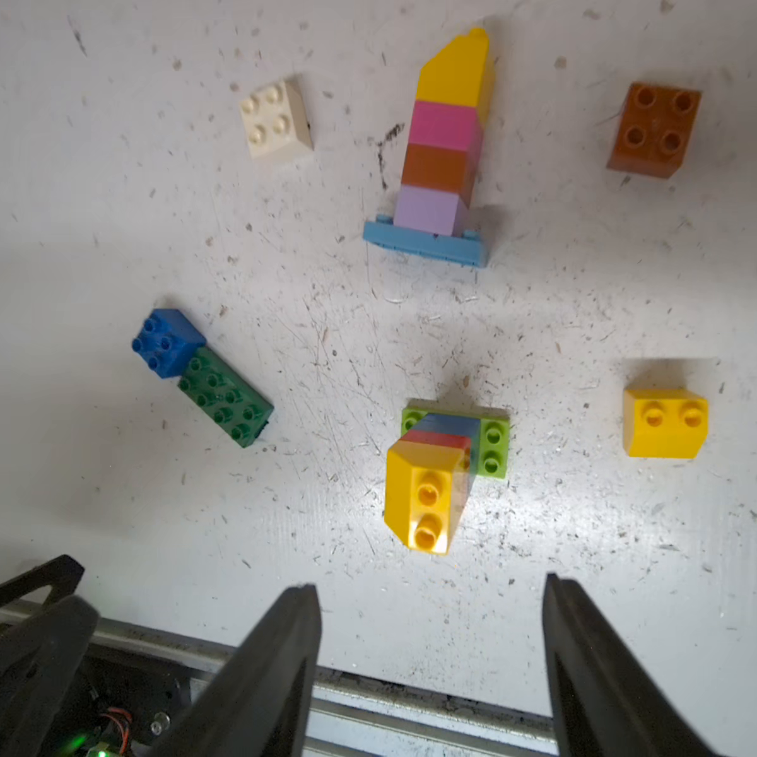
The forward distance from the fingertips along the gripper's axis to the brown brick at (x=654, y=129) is 16.1 cm.
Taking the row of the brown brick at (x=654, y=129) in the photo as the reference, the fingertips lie below it.
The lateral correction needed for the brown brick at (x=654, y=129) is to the right.
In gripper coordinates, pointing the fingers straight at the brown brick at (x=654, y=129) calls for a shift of 10.5 cm to the right and 9.3 cm up.
